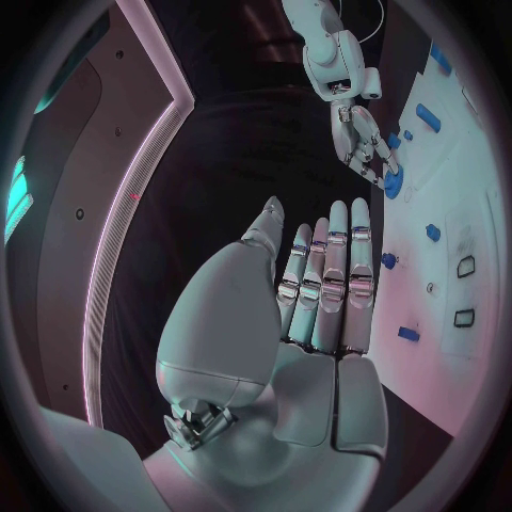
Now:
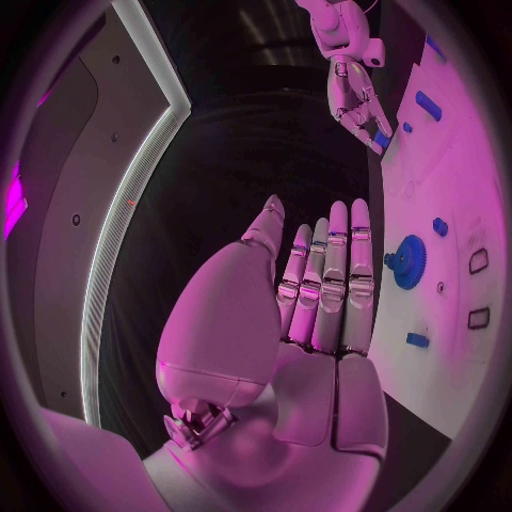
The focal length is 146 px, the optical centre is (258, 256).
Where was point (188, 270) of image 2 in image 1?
[191, 264]
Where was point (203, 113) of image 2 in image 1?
[206, 108]
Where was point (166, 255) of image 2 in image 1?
[170, 249]
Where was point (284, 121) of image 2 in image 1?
[287, 119]
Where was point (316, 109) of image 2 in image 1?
[319, 108]
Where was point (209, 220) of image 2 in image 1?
[212, 216]
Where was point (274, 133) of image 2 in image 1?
[277, 131]
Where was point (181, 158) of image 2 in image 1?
[184, 153]
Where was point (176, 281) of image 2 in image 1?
[179, 275]
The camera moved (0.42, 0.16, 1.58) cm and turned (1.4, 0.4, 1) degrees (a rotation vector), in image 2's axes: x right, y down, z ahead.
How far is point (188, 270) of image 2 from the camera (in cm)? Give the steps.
In image 1: (191, 264)
Lens distortion: too large to triangulate
Depth by eye ≈ 65.9 cm
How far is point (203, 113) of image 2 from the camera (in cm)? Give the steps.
In image 1: (206, 108)
Lens distortion: too large to triangulate
Depth by eye ≈ 110.0 cm
